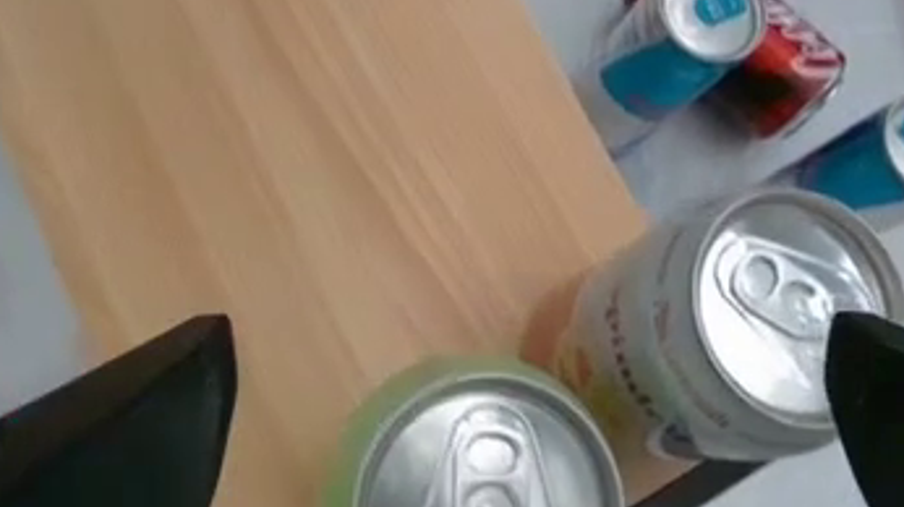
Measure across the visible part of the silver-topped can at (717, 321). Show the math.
True size ≈ 6.0 cm
Edge pixels: (656, 229), (804, 451)
Size in the image = √((804 − 656)² + (451 − 229)²) = 267 px
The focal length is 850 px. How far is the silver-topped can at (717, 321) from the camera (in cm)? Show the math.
Depth = focal length × true size / size in the image = 850 × 6.0 / 267 = 19.1 cm
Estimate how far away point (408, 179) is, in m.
0.310
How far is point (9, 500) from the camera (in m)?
0.060
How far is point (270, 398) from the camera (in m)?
0.280
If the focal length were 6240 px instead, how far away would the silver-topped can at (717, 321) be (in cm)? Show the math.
Depth = focal length × true size / size in the image = 6240 × 6.0 / 267 = 140.2 cm
